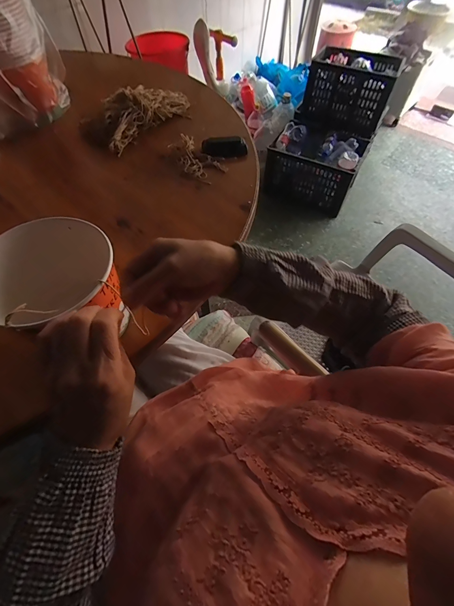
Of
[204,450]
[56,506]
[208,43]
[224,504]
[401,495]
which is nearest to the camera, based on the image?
[401,495]

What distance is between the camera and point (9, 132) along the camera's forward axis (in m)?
0.712

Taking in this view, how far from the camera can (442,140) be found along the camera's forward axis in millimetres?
2065

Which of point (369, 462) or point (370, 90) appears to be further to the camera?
point (370, 90)

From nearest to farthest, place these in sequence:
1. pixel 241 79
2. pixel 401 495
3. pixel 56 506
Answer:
1. pixel 401 495
2. pixel 56 506
3. pixel 241 79

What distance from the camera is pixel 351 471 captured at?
0.726ft

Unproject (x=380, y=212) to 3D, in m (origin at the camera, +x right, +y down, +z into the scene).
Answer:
(0.890, -0.523, 1.646)

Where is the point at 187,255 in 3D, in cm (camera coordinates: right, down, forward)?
(-3.7, -4.4, 26.0)

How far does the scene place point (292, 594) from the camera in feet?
0.567

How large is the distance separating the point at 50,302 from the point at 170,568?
0.948 feet

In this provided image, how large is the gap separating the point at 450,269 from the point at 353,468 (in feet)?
2.355

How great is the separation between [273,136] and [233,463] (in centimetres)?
181.5

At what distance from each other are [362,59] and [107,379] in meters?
2.015

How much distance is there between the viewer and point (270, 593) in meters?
0.178

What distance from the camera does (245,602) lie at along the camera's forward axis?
17.7cm

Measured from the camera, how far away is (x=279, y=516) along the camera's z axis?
219 millimetres

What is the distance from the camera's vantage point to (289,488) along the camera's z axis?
0.766 feet

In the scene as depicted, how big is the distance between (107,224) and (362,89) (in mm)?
1562

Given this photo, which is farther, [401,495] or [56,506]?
[56,506]

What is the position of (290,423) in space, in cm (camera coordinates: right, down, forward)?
(6.4, 12.1, 28.4)

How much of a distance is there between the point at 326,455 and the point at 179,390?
1.086ft

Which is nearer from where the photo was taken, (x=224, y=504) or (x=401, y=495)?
(x=401, y=495)

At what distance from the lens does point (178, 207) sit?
1.864ft
